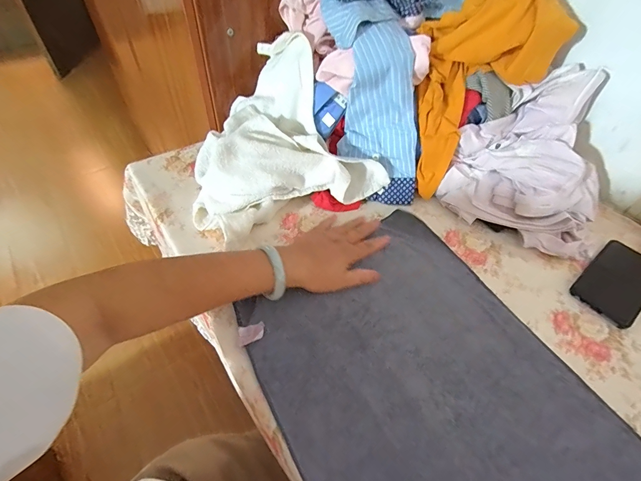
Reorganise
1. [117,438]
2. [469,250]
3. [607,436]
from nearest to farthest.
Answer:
[607,436] < [469,250] < [117,438]

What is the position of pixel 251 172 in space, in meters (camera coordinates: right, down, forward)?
(-0.108, -0.107, 0.521)

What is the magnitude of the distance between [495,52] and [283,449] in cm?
63.5

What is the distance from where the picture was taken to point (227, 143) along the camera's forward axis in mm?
522

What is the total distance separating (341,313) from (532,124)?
1.592 ft

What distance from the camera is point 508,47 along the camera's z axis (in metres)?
0.523

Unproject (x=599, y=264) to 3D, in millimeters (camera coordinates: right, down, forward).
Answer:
(421, 37, 502)

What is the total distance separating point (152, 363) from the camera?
41.14 inches

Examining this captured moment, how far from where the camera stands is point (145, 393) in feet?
3.357

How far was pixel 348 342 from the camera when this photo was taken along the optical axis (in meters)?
0.416

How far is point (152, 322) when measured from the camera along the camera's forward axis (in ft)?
1.170

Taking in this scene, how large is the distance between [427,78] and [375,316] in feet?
1.297

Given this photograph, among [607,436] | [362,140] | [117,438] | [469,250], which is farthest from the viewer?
[117,438]

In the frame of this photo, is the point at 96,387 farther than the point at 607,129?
Yes

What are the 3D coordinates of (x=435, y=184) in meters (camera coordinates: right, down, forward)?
(0.199, -0.097, 0.576)

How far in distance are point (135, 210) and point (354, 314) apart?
0.510 metres

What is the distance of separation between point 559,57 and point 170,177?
72.4 cm

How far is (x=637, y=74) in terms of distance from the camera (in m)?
0.524

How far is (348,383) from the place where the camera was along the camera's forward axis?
0.384m

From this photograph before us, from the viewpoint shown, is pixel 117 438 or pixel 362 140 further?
pixel 117 438

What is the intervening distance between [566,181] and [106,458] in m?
1.297

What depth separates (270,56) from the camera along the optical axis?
62.7 centimetres

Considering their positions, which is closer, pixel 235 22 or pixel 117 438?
pixel 235 22
